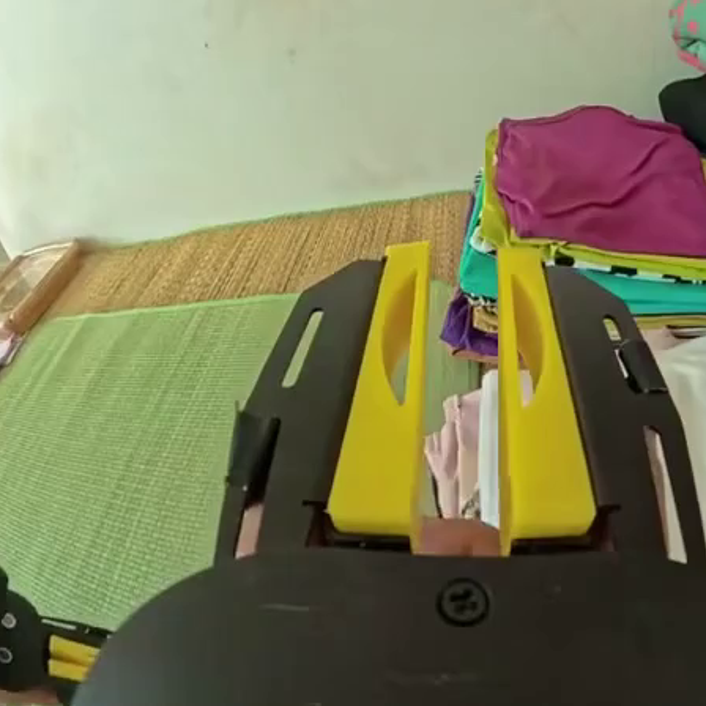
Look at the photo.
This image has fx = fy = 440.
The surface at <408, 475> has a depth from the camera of 7.0 cm.
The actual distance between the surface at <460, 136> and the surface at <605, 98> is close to 30.0 cm.
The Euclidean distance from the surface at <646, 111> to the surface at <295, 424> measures 89.4 cm.
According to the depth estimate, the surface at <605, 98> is 62.9 cm from the camera.
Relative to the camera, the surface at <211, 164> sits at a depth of 97.6 cm.
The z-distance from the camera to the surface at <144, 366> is 80.2 cm.
